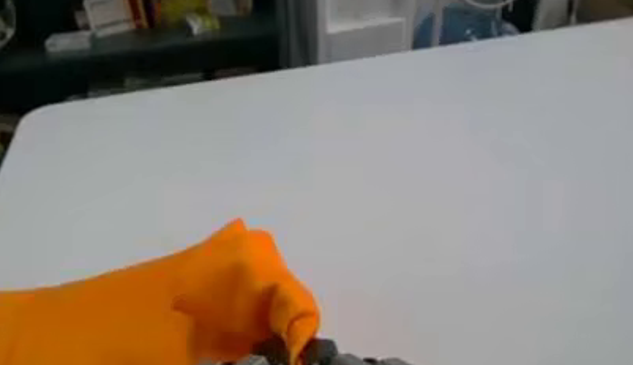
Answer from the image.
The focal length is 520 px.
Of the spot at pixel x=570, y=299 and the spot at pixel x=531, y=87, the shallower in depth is the spot at pixel x=570, y=299.
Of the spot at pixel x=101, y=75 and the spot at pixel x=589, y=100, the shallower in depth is the spot at pixel x=589, y=100.
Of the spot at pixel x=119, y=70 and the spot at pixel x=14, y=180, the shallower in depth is the spot at pixel x=14, y=180.
